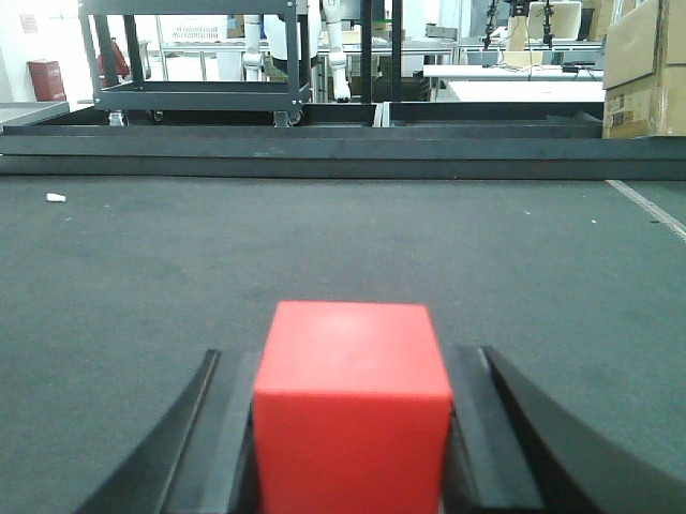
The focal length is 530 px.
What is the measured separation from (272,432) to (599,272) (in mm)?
647

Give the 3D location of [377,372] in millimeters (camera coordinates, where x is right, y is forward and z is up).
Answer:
(6, 92, -23)

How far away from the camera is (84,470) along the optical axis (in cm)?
38.7

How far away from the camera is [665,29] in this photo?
0.881 metres

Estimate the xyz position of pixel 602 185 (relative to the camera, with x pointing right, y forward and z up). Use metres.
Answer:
(0.459, 0.941, 0.095)

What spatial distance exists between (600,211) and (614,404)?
0.465 m

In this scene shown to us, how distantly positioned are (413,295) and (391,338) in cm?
51.6

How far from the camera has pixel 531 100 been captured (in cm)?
196.6

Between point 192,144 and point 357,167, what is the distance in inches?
12.48

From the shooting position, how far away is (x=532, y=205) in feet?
2.841

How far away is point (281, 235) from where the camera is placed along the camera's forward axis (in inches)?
30.59

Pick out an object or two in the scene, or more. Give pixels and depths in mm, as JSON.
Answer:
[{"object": "magnetic block", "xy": [352, 402], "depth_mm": 87}]

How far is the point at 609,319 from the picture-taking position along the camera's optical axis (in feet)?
1.822

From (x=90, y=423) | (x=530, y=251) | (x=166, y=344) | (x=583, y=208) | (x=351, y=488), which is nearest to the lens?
(x=351, y=488)

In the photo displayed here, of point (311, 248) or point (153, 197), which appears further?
point (153, 197)

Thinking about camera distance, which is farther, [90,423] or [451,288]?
[451,288]

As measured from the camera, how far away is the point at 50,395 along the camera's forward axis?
1.518ft

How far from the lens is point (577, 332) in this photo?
1.755 ft
